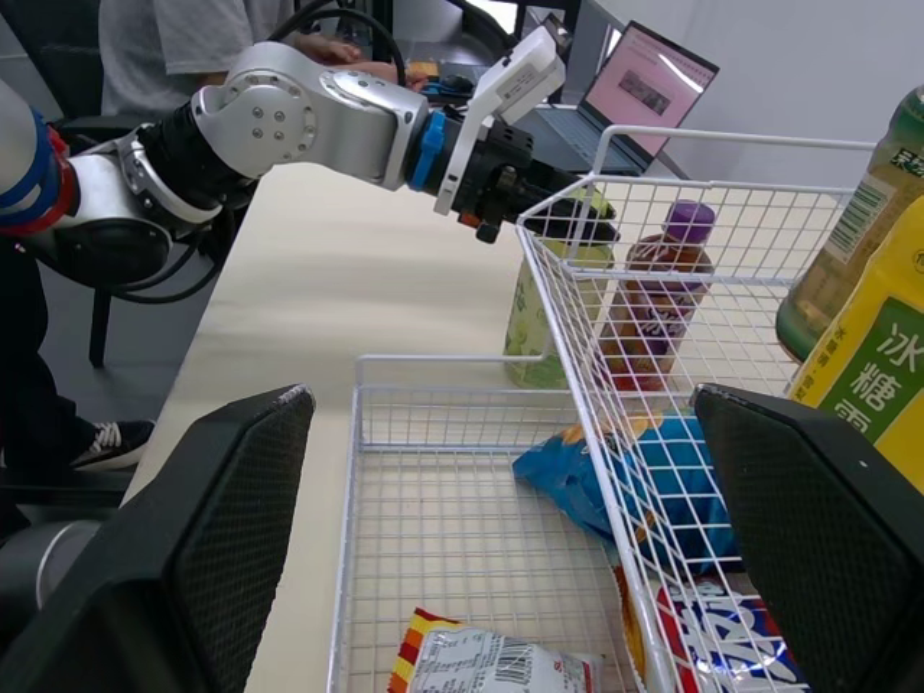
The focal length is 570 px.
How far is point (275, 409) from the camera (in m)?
0.085
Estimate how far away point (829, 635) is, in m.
0.067
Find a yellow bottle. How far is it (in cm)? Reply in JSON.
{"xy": [861, 374], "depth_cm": 13.7}
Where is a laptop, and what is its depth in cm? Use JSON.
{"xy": [650, 83], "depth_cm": 104.8}
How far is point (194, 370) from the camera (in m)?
0.403
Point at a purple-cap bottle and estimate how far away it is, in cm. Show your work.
Location: (698, 212)
Edge pixels: (669, 212), (709, 232)
Apparent span = sqrt((709 - 669)^2 + (232 - 212)^2) = 45 px
Physical span: about 2.6 cm
Distance from the camera = focal length * physical span / apparent span = 570 * 2.6 / 45 = 32.9 cm
